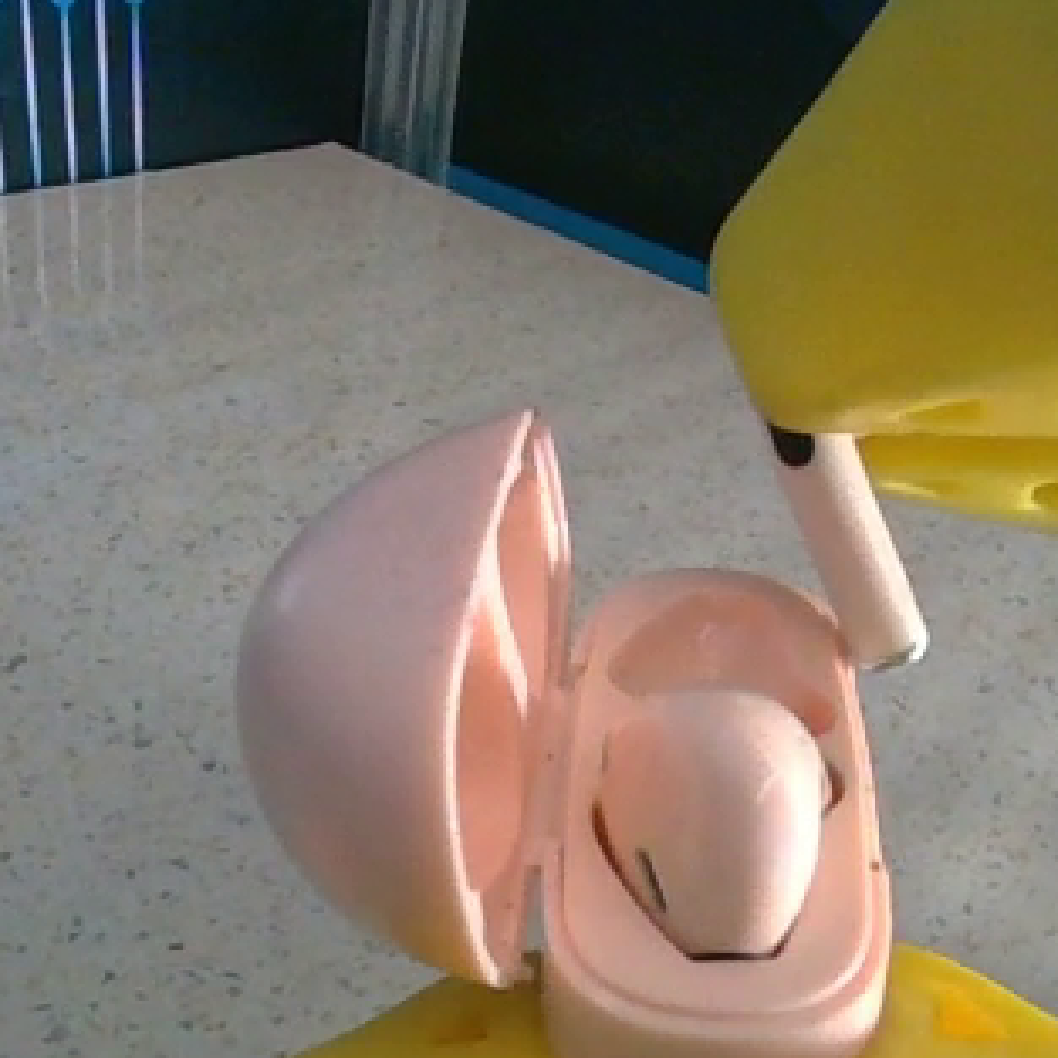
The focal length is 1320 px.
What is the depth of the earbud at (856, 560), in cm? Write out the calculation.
True size: about 1.8 cm
Edge pixels: (807, 437), (897, 663)
Size in the image = sqrt((897 - 807)^2 + (663 - 437)^2) = 243 px
Distance from the camera = focal length * true size / size in the image = 1320 * 1.8 / 243 = 9.8 cm
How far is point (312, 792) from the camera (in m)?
0.068
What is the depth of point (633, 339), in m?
0.581
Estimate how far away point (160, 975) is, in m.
0.258
